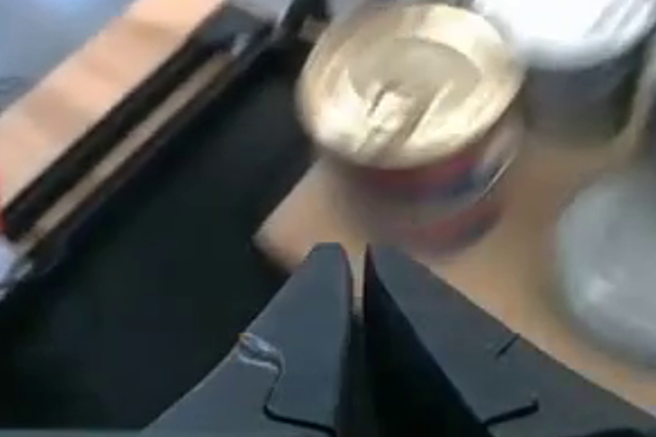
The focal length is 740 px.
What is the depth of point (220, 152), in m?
0.621
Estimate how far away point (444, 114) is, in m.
0.292
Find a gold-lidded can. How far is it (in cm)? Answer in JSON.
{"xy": [415, 98], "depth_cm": 30.0}
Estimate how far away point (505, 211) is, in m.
0.356
